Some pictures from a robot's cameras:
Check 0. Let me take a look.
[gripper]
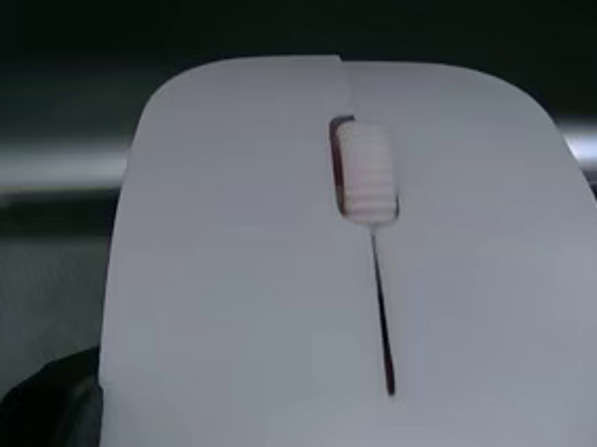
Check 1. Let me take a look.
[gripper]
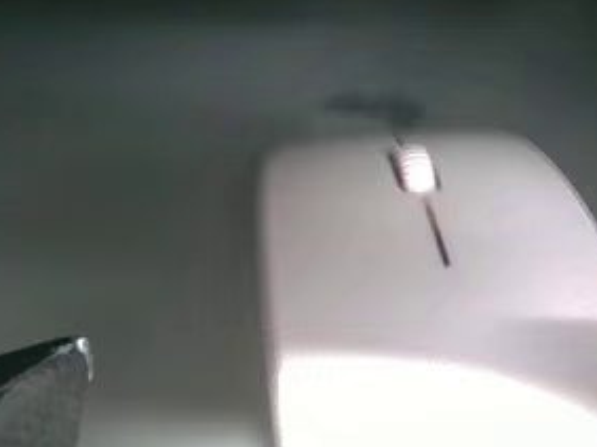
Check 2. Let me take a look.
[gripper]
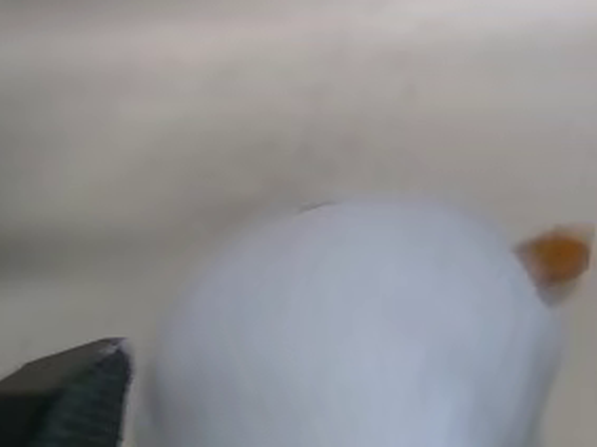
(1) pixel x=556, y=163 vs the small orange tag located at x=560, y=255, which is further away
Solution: The more distant is pixel x=556, y=163.
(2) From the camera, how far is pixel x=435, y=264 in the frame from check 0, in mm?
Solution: It's roughly 87 mm from the lens.
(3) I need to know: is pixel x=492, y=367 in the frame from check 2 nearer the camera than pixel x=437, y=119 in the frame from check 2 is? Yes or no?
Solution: Yes.
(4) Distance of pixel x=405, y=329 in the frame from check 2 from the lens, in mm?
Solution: It's 103 mm away.
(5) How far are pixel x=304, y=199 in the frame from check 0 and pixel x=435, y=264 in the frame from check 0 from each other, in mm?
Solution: About 16 mm, straight-line.
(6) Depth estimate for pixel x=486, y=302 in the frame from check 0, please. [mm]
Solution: About 85 mm from the camera.
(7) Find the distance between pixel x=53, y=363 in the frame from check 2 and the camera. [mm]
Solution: About 89 mm.
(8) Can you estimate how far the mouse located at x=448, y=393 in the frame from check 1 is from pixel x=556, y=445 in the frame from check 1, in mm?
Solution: The distance is about 15 mm.
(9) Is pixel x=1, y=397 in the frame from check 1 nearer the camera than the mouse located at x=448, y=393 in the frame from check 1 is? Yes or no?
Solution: Yes.
